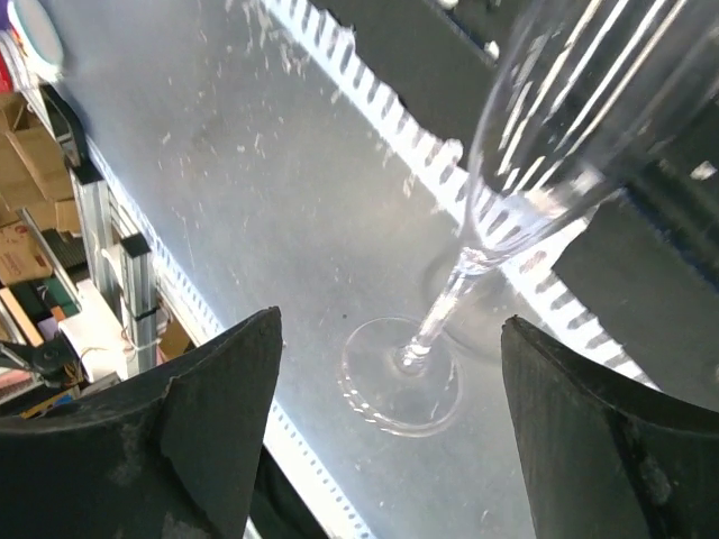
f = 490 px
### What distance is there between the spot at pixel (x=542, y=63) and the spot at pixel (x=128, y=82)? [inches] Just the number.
15.3

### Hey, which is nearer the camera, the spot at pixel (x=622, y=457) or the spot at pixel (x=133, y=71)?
spot at pixel (x=622, y=457)

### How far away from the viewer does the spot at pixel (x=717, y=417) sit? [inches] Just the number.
2.8

